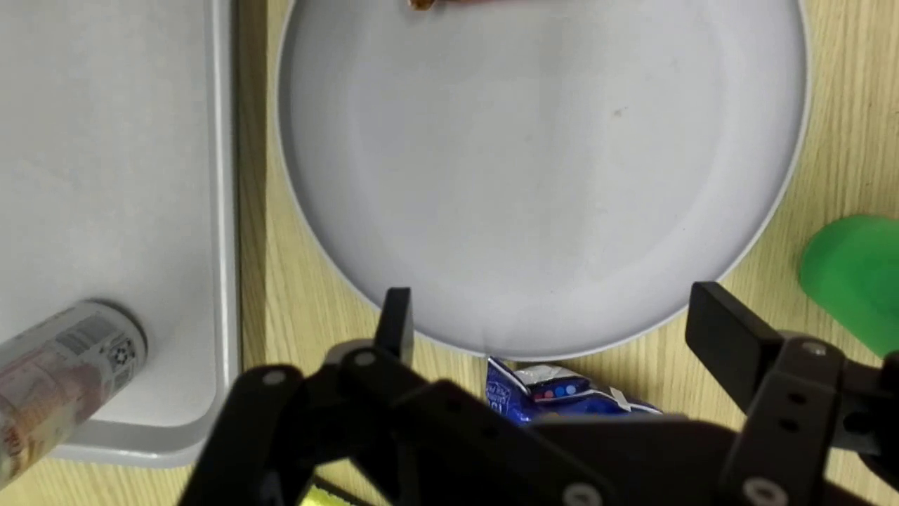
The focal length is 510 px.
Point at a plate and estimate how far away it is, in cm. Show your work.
Pixel: (541, 145)
Edges: (289, 179), (788, 179)
Size in pixels = 788 − 289 = 499 px
Physical size ≈ 25.9 cm
Depth = focal length × physical size ÷ size in pixels = 510 × 25.9 ÷ 499 = 26.5 cm
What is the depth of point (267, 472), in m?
0.082
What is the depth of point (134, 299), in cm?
30.7
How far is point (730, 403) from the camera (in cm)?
32.2
